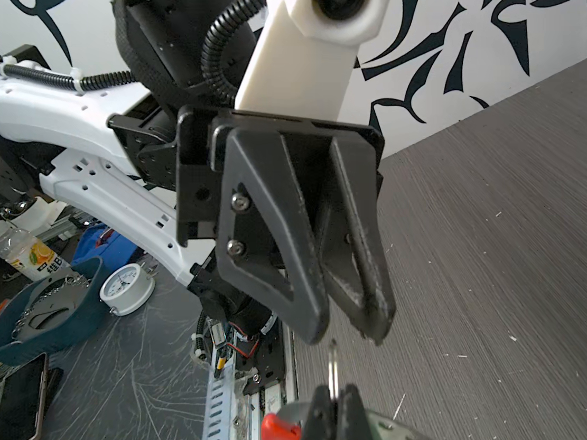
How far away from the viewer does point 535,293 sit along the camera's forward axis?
1.262 feet

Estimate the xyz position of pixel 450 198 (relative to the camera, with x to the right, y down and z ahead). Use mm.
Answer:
(252, -31, 540)

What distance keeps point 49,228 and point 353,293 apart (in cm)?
129.6

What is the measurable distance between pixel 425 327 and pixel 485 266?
11.0cm

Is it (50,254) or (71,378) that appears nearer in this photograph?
(71,378)

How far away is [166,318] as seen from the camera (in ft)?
2.168

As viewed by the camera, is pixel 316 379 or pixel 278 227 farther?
pixel 316 379

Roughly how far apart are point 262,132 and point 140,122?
181 millimetres

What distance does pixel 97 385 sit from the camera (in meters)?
0.630

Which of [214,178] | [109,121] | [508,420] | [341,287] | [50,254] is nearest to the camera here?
[341,287]

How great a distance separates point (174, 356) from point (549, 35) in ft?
2.894

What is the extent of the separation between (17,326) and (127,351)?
31.4cm

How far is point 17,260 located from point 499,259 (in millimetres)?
915

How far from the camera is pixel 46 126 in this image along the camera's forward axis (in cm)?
34.3

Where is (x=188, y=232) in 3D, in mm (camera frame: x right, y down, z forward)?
(-50, 5, 183)

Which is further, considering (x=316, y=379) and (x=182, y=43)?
(x=316, y=379)

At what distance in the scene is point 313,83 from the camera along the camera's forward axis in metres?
0.154

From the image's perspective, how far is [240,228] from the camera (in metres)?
0.153

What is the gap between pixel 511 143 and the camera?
1.817ft

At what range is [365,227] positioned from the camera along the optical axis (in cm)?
12.9

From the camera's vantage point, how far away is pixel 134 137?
0.924 ft

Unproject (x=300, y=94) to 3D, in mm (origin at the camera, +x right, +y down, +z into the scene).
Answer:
(4, -53, 158)

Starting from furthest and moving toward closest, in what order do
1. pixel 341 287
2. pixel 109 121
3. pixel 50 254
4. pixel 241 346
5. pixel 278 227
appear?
pixel 50 254
pixel 241 346
pixel 109 121
pixel 341 287
pixel 278 227
